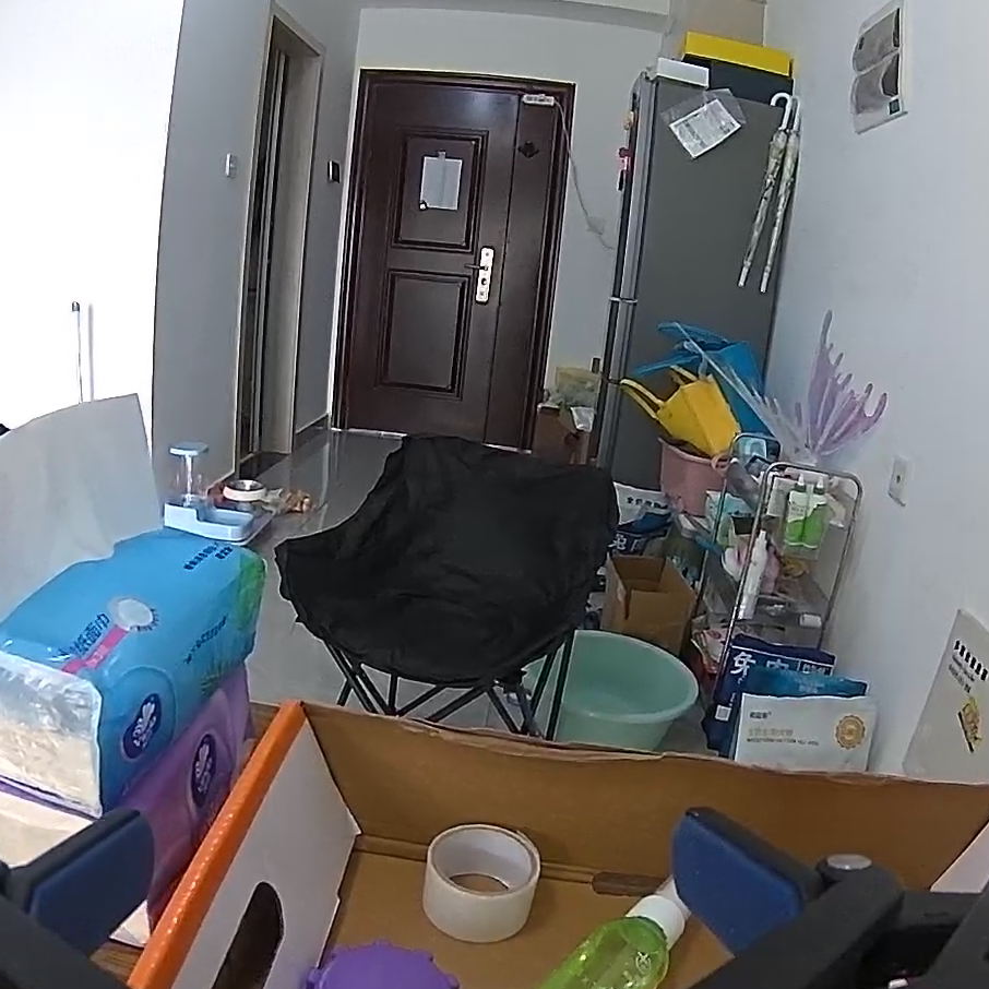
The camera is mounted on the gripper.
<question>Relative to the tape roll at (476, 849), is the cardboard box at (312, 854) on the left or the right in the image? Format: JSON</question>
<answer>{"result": "left"}</answer>
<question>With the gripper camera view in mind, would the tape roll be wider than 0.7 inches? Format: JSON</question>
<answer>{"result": true}</answer>
